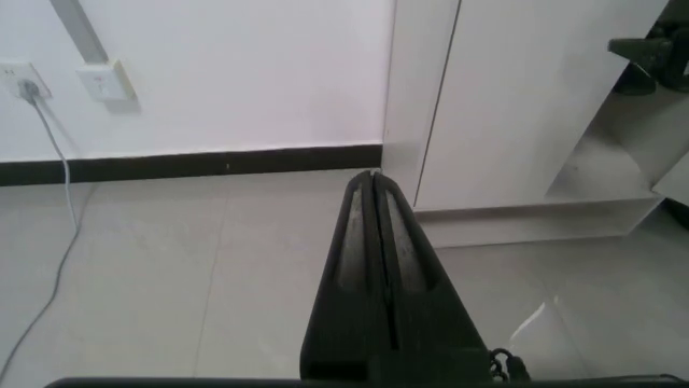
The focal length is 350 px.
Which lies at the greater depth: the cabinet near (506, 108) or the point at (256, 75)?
It's the point at (256, 75).
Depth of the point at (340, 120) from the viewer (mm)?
706 millimeters, roughly.
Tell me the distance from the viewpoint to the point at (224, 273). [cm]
About 62.6 centimeters.
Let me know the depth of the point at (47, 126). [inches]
I'd estimate 25.4 inches.
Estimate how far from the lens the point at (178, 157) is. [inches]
28.5 inches or so.
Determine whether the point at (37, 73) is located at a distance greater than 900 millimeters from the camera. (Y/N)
N
